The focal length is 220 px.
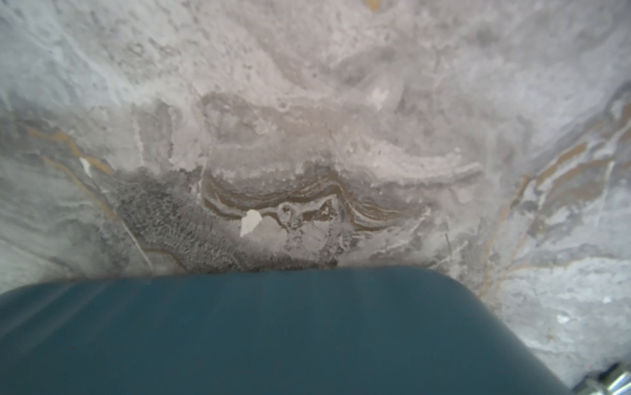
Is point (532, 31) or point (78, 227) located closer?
point (532, 31)

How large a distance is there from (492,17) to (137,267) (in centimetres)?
15.4

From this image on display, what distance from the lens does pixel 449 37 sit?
0.07m

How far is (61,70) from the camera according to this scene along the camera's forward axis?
0.07m

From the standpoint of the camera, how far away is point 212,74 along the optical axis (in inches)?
2.76

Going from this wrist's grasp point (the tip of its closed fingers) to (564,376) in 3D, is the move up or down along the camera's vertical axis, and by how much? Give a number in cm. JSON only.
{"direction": "down", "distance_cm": 4.4}

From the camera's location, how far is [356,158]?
0.08 metres

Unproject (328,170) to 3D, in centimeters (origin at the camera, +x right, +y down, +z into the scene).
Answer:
(0.9, -0.8, 8.1)

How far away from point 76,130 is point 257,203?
66 mm

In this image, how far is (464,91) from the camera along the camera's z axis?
71 mm

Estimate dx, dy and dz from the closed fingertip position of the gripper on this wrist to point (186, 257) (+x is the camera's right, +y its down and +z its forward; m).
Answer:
(-0.051, -0.025, 0.001)

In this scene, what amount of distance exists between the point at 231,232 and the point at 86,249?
0.210 feet

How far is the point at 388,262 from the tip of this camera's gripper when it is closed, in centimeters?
4.3

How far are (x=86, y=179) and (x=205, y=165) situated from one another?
46 millimetres

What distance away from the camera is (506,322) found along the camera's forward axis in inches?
4.31

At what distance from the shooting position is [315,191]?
8.4cm

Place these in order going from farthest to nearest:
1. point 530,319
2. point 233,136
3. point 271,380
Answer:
point 530,319 > point 233,136 > point 271,380

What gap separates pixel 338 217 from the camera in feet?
0.29

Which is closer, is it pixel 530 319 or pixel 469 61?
pixel 469 61

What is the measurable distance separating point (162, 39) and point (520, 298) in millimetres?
174

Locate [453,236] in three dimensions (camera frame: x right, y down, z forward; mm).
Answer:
(62, 16, 91)

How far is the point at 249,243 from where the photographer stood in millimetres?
93

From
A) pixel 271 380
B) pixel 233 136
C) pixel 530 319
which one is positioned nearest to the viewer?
pixel 271 380

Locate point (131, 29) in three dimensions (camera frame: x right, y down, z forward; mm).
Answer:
(-51, -46, 66)

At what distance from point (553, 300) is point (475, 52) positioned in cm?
11.4

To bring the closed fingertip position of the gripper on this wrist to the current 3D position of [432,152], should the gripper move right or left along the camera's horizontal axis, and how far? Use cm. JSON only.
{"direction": "right", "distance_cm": 4.5}

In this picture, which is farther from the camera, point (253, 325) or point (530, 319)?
point (530, 319)
